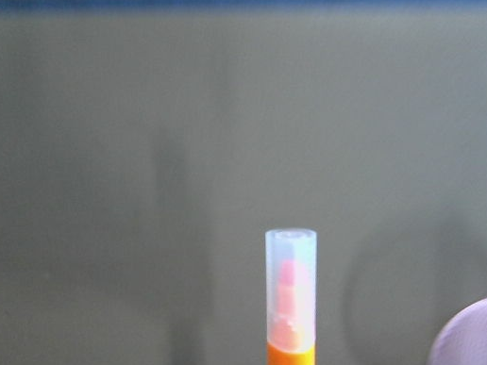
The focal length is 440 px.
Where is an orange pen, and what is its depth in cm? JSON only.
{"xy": [290, 247], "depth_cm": 13.5}
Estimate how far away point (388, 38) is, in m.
0.21
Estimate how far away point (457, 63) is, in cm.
21.0
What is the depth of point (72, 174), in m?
0.20
